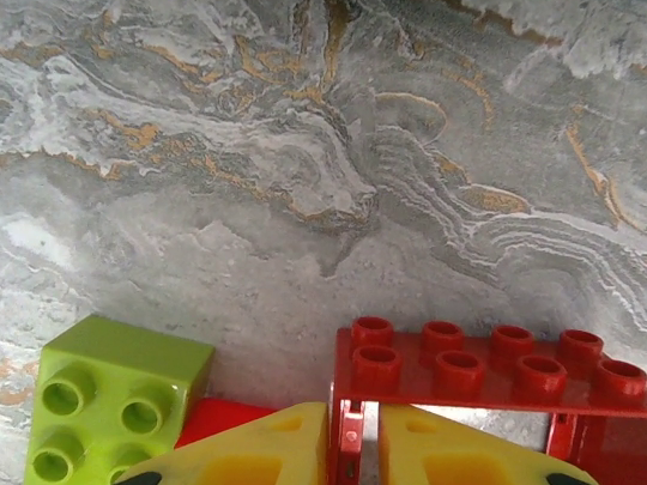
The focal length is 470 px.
Q: Guess how far the lime brick at (101,406) is from the lens. Measure in inches. Digits only.
A: 3.9
Q: Quick one: depth of point (224,351)? Measure in inches. Digits only.
A: 4.6
Q: What's the range from the camera to point (501,213)? Measure in inches. Digits only.
A: 4.2
Q: At what distance from the camera does point (429,98) appear? Measure in inches. Digits only.
A: 4.0
Q: I'm wondering how far point (80,314) is from the lime brick at (101,406). Measure in inches. Digits only.
A: 1.1
Q: Estimate how far from the lens point (469,202) is. Measure in inches. Digits only.
A: 4.2
Q: Along the viewing direction, how far away is point (80,314)? Measure in inches. Digits only.
A: 4.6
Q: distance point (429,98) and point (224,351)
Measure in inches. Digits only.
A: 3.0
